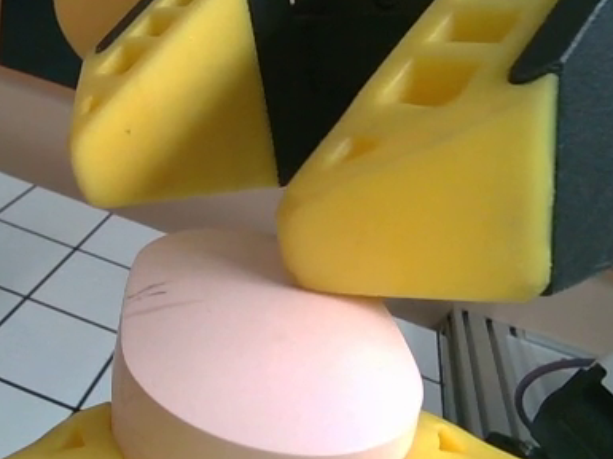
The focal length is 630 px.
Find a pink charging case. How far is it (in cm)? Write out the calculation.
Pixel: (268, 396)
Endpoints: (113, 383), (413, 435)
Span in the image = √((413 − 113)² + (435 − 383)²) = 304 px
Real span ≈ 3.5 cm
Distance from the camera = focal length × real span ÷ span in the image = 630 × 3.5 ÷ 304 = 7.3 cm
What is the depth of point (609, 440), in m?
0.404
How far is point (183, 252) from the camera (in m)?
0.096
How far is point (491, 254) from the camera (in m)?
0.087
